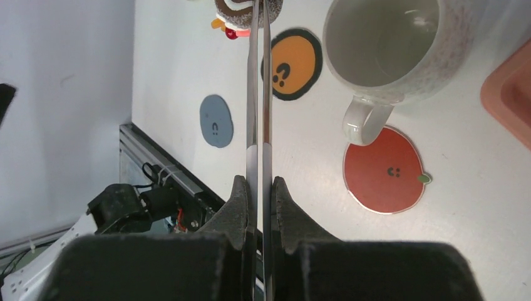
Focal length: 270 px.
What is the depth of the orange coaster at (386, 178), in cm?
27.7
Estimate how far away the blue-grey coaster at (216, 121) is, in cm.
43.5
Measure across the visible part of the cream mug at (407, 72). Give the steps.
Physical size ≈ 8.0 cm
Edge pixels: (332, 72), (454, 72)
Size in the image = 454 - 332 = 122 px
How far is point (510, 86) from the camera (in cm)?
17.8
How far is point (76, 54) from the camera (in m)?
0.592
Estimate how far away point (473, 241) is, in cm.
22.5
